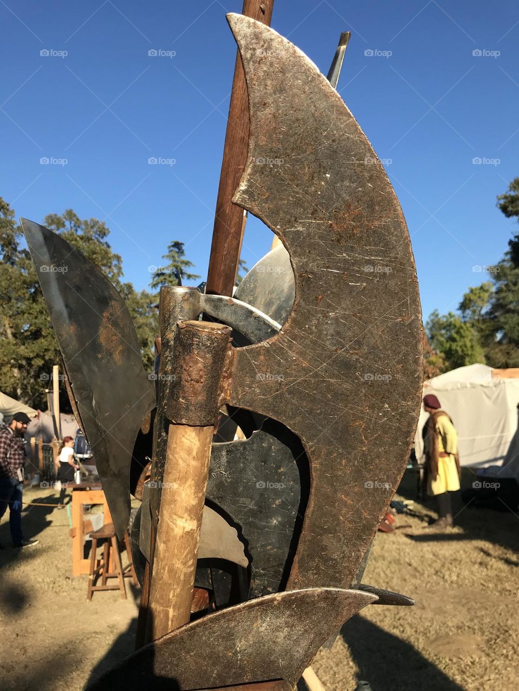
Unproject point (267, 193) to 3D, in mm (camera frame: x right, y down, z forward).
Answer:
(19, -361, 1241)

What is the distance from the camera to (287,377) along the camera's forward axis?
4.21 ft

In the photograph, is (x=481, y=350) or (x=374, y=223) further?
(x=481, y=350)

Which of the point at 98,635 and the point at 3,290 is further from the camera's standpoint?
the point at 3,290

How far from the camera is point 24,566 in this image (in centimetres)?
697

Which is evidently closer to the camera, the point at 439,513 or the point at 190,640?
the point at 190,640

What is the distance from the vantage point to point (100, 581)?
6.45 metres

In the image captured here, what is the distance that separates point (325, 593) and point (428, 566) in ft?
19.4

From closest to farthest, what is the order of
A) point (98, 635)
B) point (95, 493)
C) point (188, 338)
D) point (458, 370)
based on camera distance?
point (188, 338)
point (98, 635)
point (95, 493)
point (458, 370)

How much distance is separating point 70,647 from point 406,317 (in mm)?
5058

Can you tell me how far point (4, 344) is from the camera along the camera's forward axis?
2052 cm

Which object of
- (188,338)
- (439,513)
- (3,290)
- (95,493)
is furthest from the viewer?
(3,290)

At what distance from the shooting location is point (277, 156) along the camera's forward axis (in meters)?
1.22

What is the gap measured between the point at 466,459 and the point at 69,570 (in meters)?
8.77

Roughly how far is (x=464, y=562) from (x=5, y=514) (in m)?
7.86

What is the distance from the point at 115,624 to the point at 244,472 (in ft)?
15.6

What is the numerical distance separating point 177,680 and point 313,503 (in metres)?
0.53

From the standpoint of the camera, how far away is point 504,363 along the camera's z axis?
27.5 metres

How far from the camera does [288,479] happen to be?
147 centimetres

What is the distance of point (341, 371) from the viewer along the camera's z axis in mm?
1295

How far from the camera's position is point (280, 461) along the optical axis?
57.7 inches

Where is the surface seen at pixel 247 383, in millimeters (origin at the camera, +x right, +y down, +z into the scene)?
(-28, 93, 1275)

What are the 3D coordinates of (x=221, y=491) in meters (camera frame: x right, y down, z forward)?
(-0.11, 0.41, 1.48)
